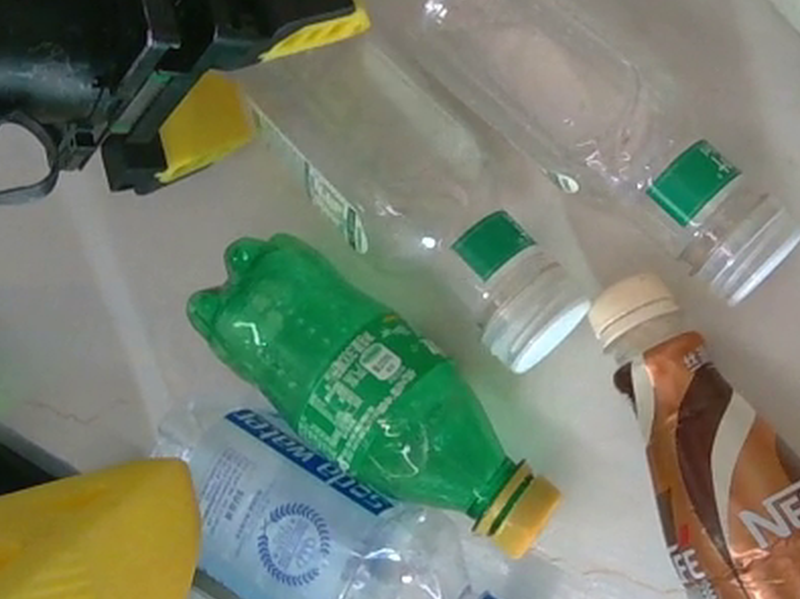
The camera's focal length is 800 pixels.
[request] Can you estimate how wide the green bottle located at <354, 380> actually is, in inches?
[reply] Around 2.1 inches
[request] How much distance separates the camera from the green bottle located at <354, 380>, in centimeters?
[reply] Around 28.8 centimeters
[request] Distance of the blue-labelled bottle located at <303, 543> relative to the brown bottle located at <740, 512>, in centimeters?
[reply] Around 15.4 centimeters
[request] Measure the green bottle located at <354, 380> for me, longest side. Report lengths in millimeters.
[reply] Around 153 millimeters
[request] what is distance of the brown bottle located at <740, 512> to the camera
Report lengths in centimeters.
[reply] Around 25.5 centimeters
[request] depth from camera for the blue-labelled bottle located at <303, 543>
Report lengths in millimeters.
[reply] Around 288 millimeters
